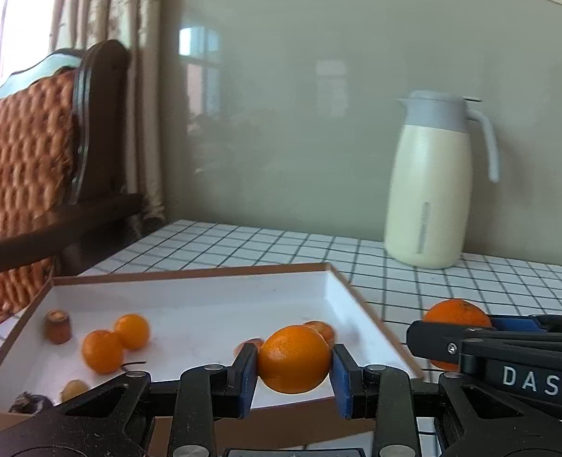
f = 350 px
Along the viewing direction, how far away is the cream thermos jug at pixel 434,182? 19 inches
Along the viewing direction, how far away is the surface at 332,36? 23 inches
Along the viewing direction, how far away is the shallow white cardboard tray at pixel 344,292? 14 inches
